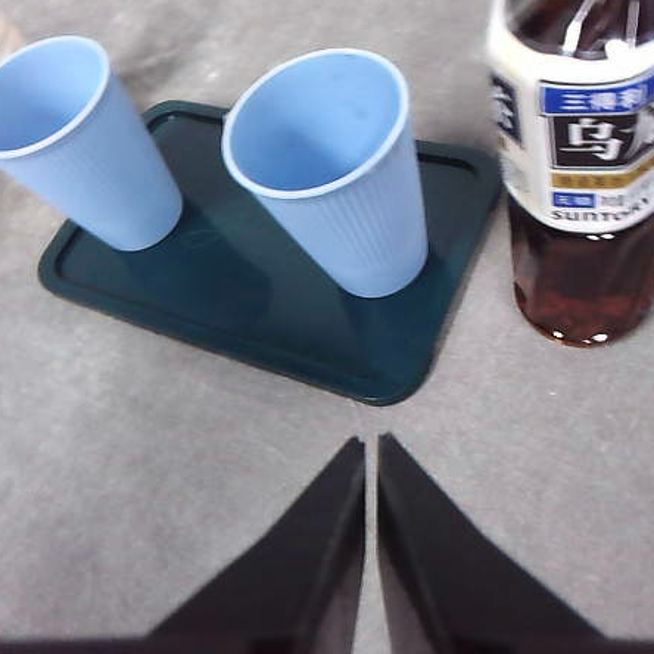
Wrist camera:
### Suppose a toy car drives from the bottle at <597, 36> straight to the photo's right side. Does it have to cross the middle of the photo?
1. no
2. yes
1.

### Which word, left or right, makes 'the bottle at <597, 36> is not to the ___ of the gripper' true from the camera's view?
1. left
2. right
1.

